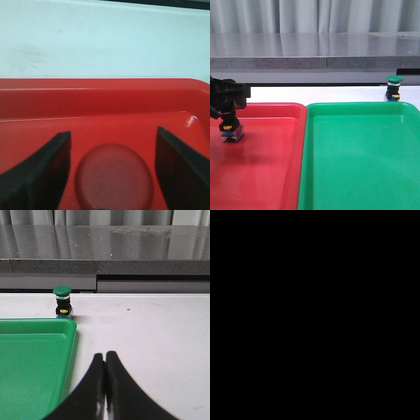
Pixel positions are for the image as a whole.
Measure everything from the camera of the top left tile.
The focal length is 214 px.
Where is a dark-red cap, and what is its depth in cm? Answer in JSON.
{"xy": [114, 181], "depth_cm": 10.6}
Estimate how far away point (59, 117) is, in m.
0.201
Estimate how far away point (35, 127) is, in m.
0.192
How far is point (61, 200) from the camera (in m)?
0.164
